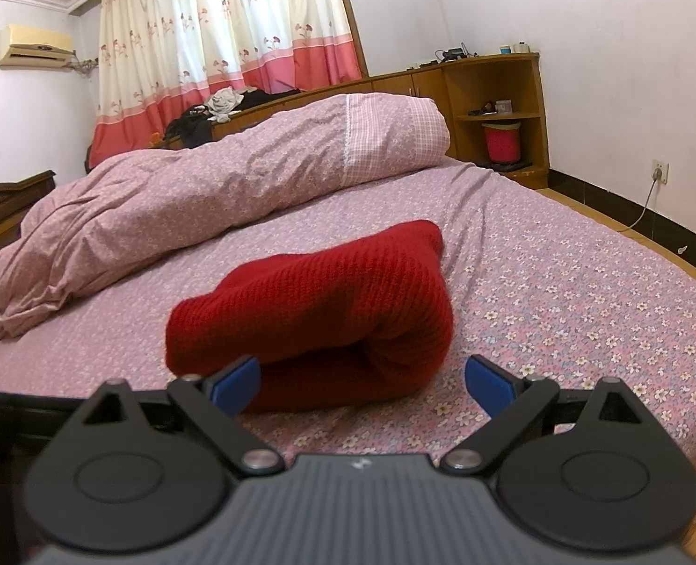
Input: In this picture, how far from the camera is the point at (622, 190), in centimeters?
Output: 119.8 cm
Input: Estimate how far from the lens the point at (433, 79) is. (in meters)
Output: 1.815 m
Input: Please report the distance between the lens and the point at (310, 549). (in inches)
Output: 1.5 in
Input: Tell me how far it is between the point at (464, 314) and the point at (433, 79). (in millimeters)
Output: 2026 mm
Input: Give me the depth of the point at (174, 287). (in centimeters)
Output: 56.7 cm
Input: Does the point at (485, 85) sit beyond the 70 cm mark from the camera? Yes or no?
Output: Yes
